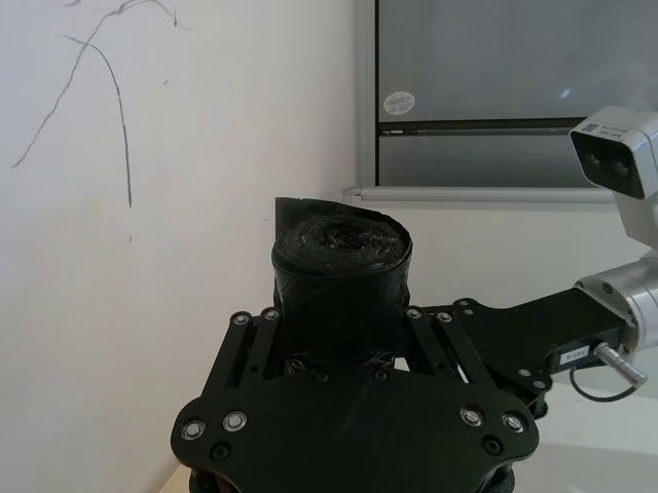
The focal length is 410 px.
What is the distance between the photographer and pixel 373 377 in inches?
4.82

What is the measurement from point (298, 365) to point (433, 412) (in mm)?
56

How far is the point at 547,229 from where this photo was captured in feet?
2.657

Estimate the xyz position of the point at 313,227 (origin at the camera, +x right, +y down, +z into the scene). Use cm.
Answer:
(-0.6, -0.8, 15.0)

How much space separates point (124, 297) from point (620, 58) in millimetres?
1112

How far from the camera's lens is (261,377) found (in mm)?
133

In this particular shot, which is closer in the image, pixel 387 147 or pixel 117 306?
pixel 117 306

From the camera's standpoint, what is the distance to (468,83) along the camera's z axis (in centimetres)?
98.9

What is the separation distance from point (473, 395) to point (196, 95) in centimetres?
33.4

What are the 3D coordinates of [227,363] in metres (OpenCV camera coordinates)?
(-0.035, 0.040, 0.140)

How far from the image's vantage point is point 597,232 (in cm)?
78.9

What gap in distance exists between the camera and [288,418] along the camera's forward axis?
11.2 centimetres

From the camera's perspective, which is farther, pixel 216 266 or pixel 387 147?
pixel 387 147

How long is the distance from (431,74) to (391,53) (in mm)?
112

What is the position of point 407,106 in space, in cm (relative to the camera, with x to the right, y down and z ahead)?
(20.3, -36.2, 102.9)

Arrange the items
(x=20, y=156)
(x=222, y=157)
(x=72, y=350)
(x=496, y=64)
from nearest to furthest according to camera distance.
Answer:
(x=20, y=156)
(x=72, y=350)
(x=222, y=157)
(x=496, y=64)

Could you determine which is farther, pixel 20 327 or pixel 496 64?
pixel 496 64

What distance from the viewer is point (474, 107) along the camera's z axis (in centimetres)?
100.4

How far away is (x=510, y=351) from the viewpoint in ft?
0.784

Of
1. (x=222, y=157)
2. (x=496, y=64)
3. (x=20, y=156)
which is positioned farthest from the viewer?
(x=496, y=64)

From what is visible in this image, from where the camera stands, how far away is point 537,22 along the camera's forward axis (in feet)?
3.003

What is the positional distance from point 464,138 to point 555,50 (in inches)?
10.71

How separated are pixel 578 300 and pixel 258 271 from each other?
0.378m
